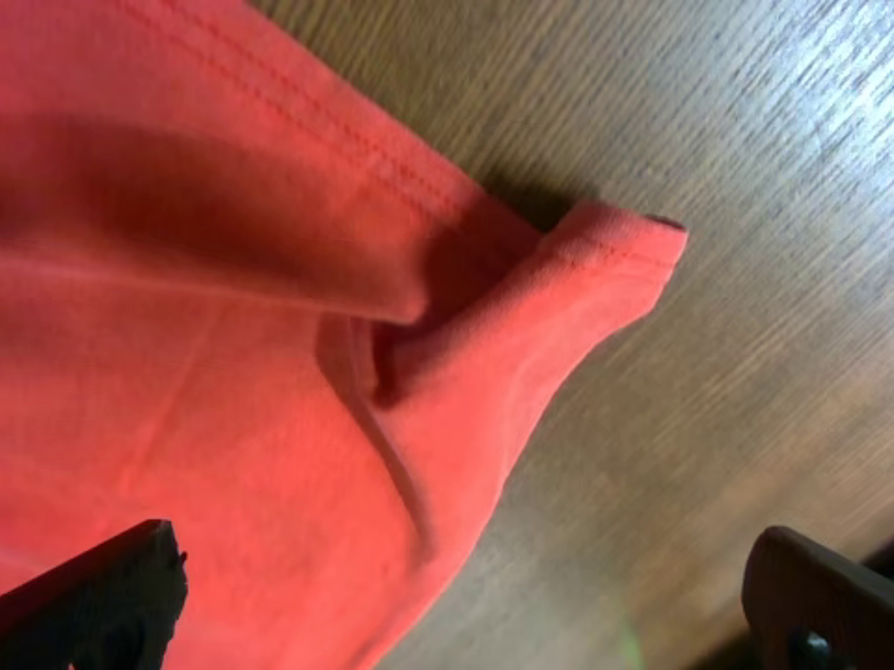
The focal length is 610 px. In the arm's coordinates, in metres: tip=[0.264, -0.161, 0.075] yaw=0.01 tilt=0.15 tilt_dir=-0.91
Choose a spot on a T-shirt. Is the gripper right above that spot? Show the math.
T-shirt: pixel (231, 332)
Where the gripper would land: (437, 300)
Gap right in the picture: about -0.057 m
Gap up in the picture: about -0.008 m
Picture right, in the arm's axes = (cos(yaw), sin(yaw)) = (cos(0.01), sin(0.01)) = (1.000, 0.010)
Picture up, in the arm's axes = (-sin(yaw), cos(yaw)) = (-0.010, 1.000)
Move = gap right * picture right + gap up * picture up = -0.057 * (1.000, 0.010) + (-0.008) * (-0.010, 1.000) = (-0.057, -0.009) m
Target = tip + move = (0.264, -0.161) + (-0.057, -0.009) = (0.207, -0.170) m
Distance to move = sqrt((-0.057)^2 + (-0.009)^2) = 0.058 m
Lined up (within 0.02 m)? 0.058 >= 0.02, so no
